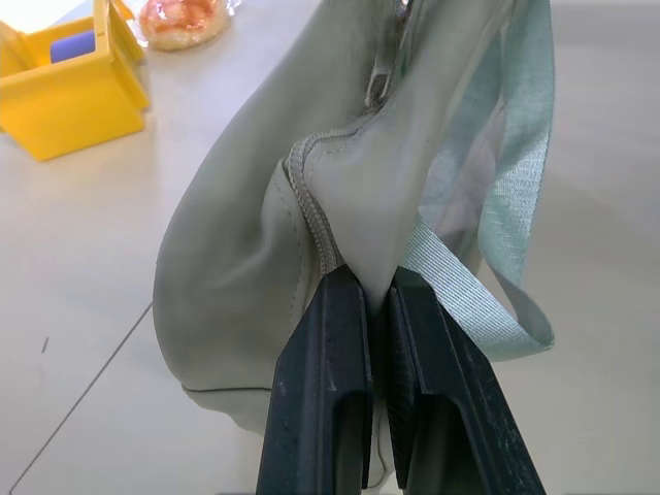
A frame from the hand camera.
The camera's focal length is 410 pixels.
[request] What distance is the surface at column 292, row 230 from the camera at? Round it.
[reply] 4 inches or so.
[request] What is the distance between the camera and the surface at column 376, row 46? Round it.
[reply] Depth: 5 inches.
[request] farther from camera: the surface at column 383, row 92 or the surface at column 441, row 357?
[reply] The surface at column 383, row 92 is further.
